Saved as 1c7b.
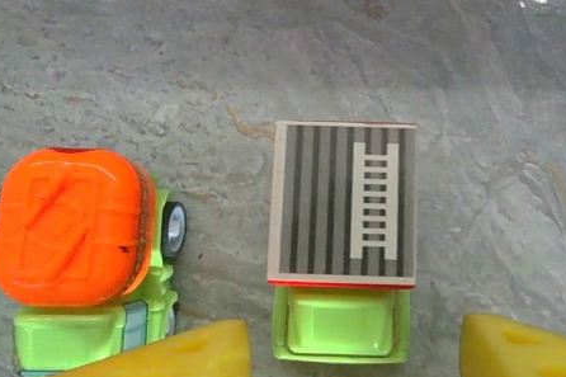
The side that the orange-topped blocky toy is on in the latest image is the left.
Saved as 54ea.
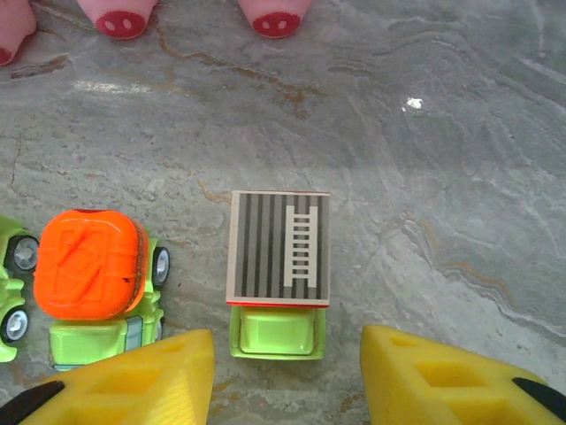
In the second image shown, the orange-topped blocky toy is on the left.
